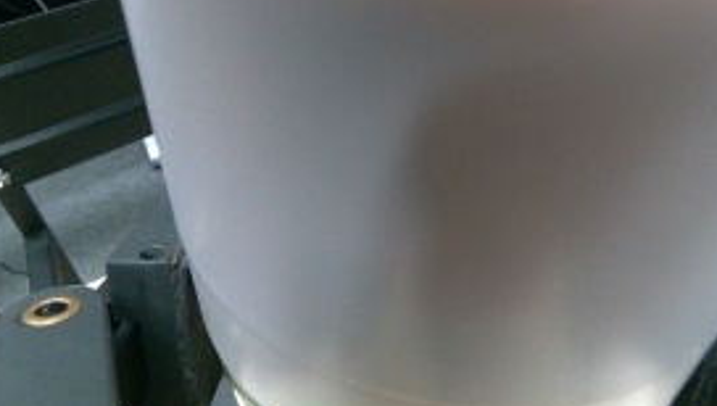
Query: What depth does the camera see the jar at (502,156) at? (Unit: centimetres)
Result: 4 centimetres from the camera.
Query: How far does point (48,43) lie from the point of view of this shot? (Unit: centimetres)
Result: 22 centimetres from the camera.
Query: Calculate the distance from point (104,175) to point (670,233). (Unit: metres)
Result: 1.75 metres
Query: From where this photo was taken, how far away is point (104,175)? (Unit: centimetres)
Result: Point (104,175) sits about 163 centimetres away.
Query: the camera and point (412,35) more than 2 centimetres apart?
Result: yes
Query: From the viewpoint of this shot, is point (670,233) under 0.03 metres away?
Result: no
